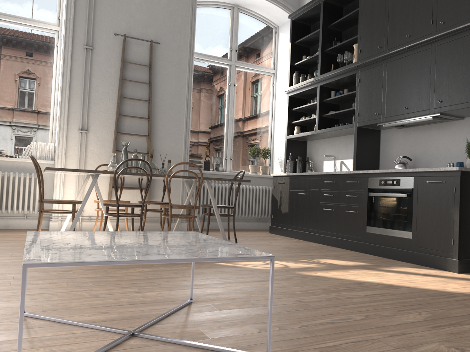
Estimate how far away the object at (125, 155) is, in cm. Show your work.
Edges: (125, 141), (124, 168)
True size ≈ 31.5 cm
Size in the image = sqrt((125 - 124)^2 + (168 - 141)^2) = 27 px
Focal length ≈ 410 px
Depth = focal length * true size / size in the image = 410 * 31.5 / 27 = 478.3 cm
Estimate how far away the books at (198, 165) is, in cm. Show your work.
Edges: (188, 166), (202, 165)
True size ≈ 23.2 cm
Size in the image = sqrt((202 - 188)^2 + (166 - 165)^2) = 14 px
Depth = focal length * true size / size in the image = 410 * 23.2 / 14 = 679.4 cm
